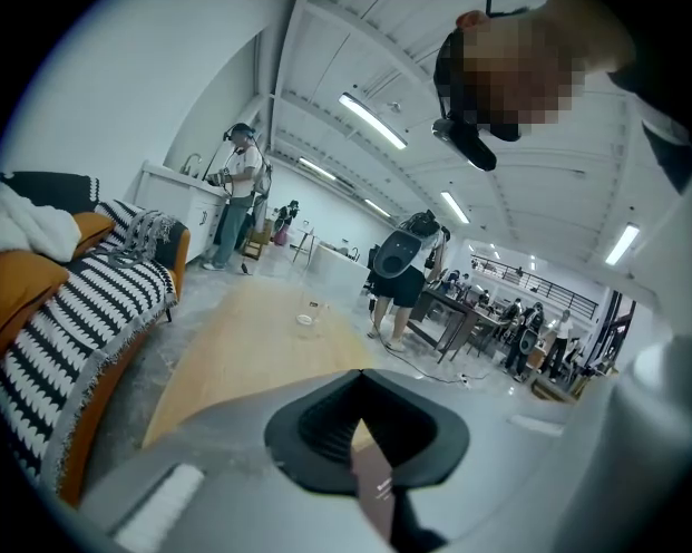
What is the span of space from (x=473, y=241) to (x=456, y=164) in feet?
7.83

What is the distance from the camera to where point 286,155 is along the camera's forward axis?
162.78 inches

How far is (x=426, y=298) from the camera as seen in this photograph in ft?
7.14

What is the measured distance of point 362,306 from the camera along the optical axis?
8.667 ft

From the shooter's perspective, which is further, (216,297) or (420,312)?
(420,312)

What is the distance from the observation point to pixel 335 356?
43.3 cm

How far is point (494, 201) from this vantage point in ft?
7.10

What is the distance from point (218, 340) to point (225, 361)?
0.06 m

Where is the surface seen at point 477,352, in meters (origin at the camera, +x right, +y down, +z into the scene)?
(2.696, 1.550, 2.688)

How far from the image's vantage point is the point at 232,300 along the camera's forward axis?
1.525ft

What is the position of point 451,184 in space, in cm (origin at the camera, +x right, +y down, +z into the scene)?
(201.5, -181.4, 270.2)

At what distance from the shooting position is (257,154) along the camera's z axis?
1264 millimetres

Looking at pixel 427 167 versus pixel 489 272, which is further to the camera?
pixel 489 272

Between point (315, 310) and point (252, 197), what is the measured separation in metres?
1.55

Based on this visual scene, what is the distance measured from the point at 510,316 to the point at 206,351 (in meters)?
5.56

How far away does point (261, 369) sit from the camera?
28.7 cm

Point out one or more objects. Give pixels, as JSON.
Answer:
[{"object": "book", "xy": [374, 484]}, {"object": "small glass", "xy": [304, 321]}]

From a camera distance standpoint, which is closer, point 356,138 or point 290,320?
point 290,320
